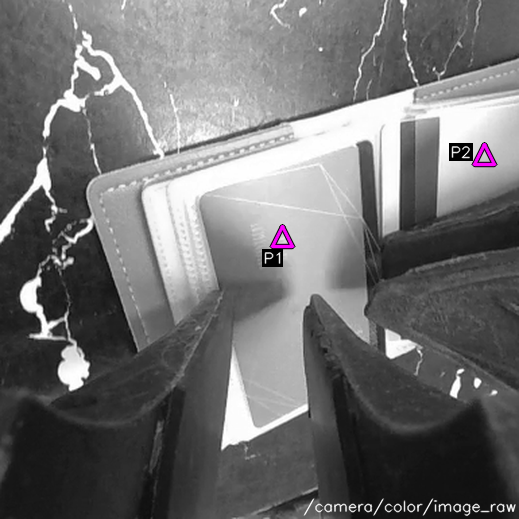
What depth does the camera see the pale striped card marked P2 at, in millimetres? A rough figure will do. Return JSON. {"answer_mm": 173}
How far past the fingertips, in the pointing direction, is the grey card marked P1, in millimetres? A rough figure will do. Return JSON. {"answer_mm": 18}
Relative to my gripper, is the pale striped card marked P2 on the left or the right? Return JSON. {"answer": "right"}
